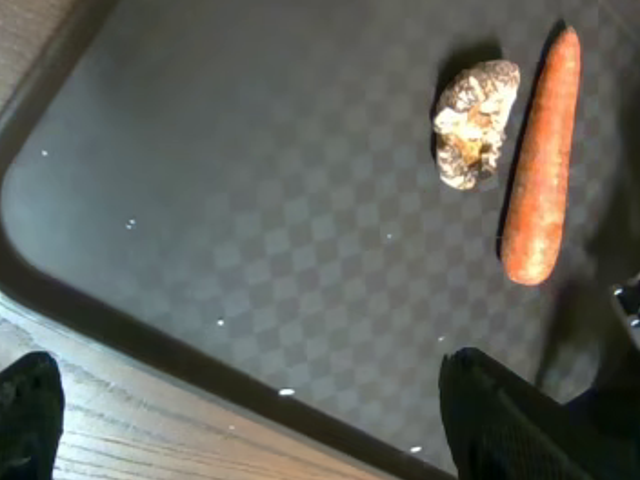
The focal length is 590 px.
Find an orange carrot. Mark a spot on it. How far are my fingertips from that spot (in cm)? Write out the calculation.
Where the fingertips would meet: pixel (248, 381), depth ≈ 9.5 cm
Orange carrot: pixel (533, 226), depth ≈ 32.4 cm
Ahead = object depth − fingertip depth = 32.4 − 9.5 = 22.9 cm
Right of the fingertips ≈ 15.5 cm
Down from the fingertips ≈ -0.4 cm
Straight-line distance = √(ahead² + right² + down²) = √(22.9² + 15.5² + (-0.4)²) = 27.7 cm
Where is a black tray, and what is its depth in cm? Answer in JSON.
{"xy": [210, 213], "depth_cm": 27.4}
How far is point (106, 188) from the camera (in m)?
0.256
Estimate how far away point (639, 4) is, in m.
0.330
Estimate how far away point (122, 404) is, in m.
0.280
